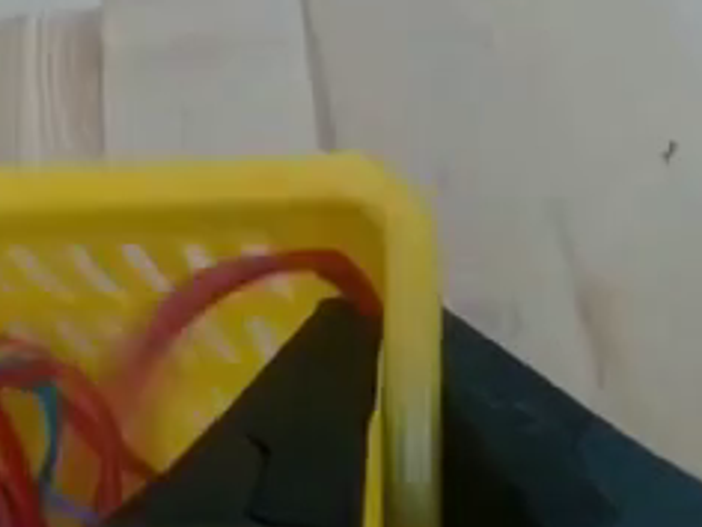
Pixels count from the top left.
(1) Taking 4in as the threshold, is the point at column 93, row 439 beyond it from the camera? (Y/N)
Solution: Y
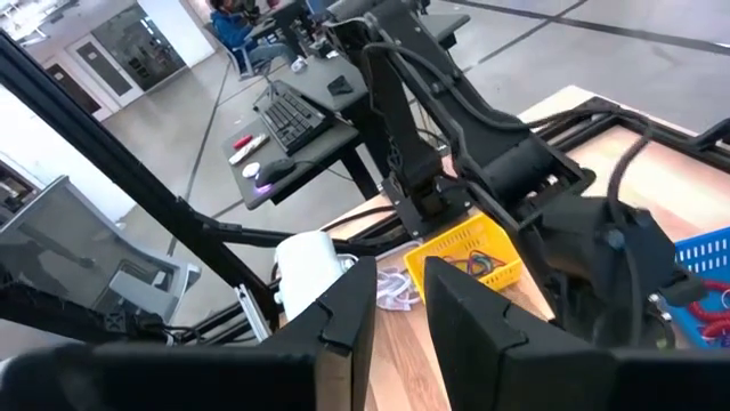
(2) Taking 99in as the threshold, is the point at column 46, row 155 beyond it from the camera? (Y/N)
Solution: Y
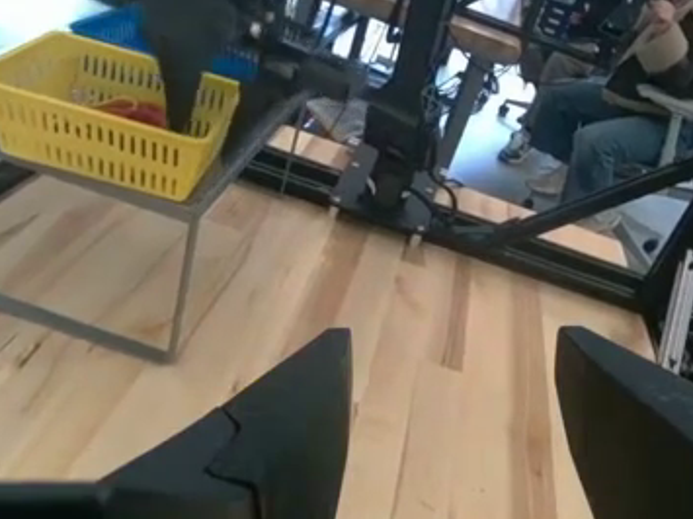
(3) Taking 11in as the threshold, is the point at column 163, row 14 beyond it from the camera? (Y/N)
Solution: Y
